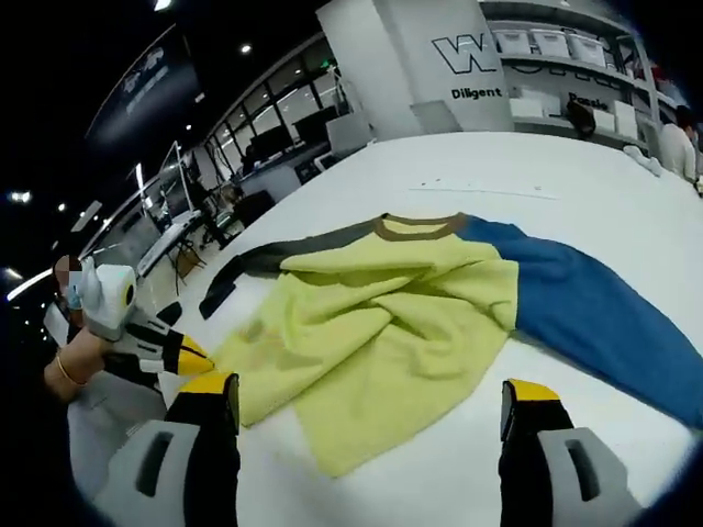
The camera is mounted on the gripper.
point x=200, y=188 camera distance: 224 centimetres
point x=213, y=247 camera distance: 341 centimetres
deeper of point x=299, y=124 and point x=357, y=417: point x=299, y=124
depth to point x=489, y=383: 14 centimetres
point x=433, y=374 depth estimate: 16 centimetres
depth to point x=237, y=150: 444 centimetres
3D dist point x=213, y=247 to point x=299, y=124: 253 centimetres
